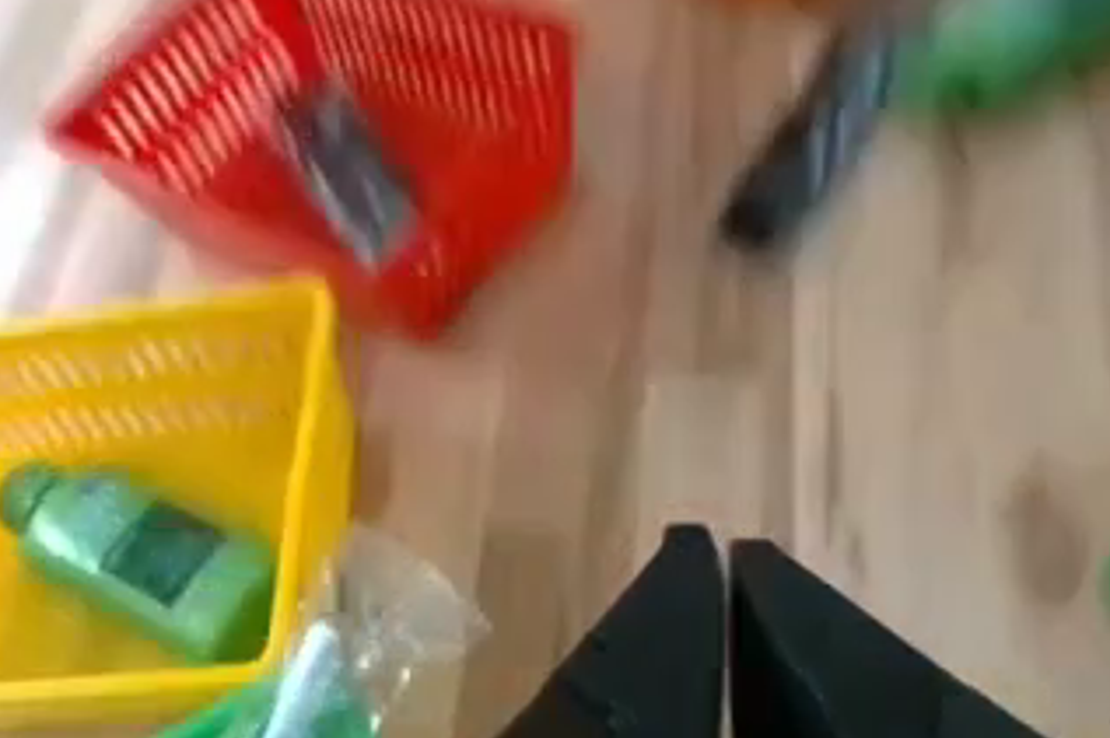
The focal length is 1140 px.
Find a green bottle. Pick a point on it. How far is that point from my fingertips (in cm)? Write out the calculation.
Where the fingertips would meet: at (717, 611), depth: about 11.0 cm
Green bottle: at (166, 571), depth: about 33.4 cm
Forward = object depth - fingertip depth = 33.4 - 11.0 = 22.4 cm
Right of the fingertips: about -14.2 cm
Down from the fingertips: about 2.8 cm
Total distance = sqrt(forward^2 + right^2 + down^2) = sqrt(22.4^2 + (-14.2)^2 + 2.8^2) = 26.7 cm
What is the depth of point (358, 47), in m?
0.483
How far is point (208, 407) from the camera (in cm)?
36.9
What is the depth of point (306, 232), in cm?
43.8
